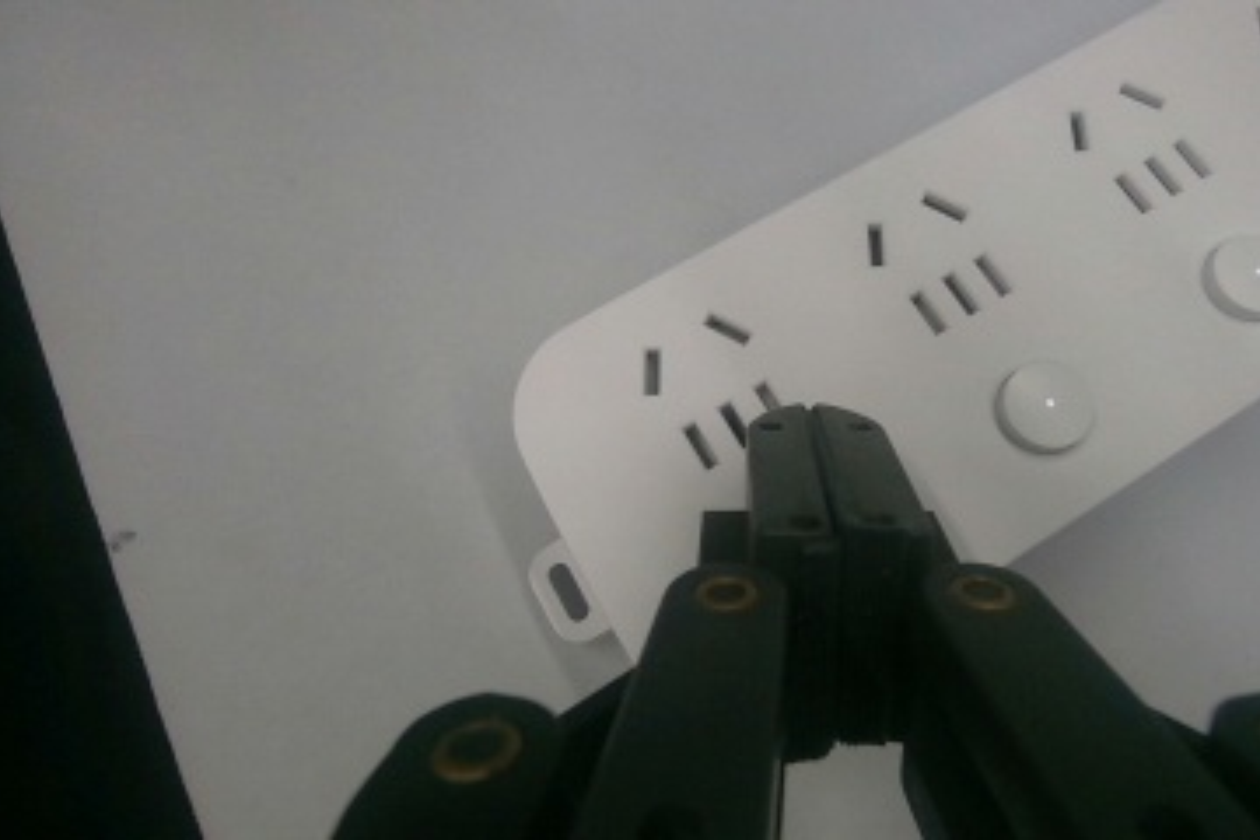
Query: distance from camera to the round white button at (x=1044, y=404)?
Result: 11.6 centimetres
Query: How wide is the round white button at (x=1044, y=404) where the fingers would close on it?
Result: 1.4 centimetres
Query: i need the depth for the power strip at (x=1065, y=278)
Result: 12.3 centimetres
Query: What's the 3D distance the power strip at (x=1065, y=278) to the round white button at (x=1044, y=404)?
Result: 2.3 centimetres
